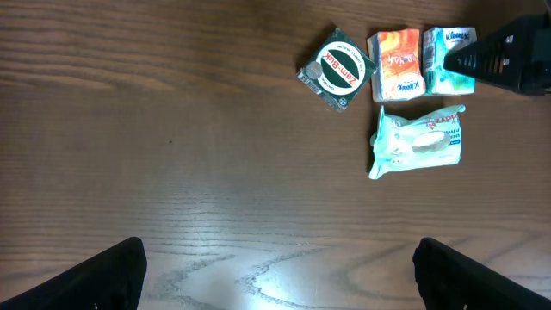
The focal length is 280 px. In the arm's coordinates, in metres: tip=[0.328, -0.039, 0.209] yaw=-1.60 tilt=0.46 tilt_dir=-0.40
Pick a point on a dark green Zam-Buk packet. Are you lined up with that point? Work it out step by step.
Dark green Zam-Buk packet: at (336, 73)
Spot straight below the gripper: (241, 180)
Offset right in the picture ≈ 0.098 m
Offset up in the picture ≈ 0.116 m
Picture right, in the arm's axes = (cos(yaw), sin(yaw)) = (cos(-1.60), sin(-1.60)) = (-0.029, -1.000)
Picture up, in the arm's axes = (-sin(yaw), cos(yaw)) = (1.000, -0.029)
Move = offset right * picture right + offset up * picture up = 0.098 * (-0.029, -1.000) + 0.116 * (1.000, -0.029) = (0.113, -0.101) m
New position = tip + move = (0.328, -0.039) + (0.113, -0.101) = (0.441, -0.140) m
Length of the move = sqrt(0.113^2 + (-0.101)^2) = 0.152 m
Lined up (within 0.02 m)? 0.152 >= 0.02, so no
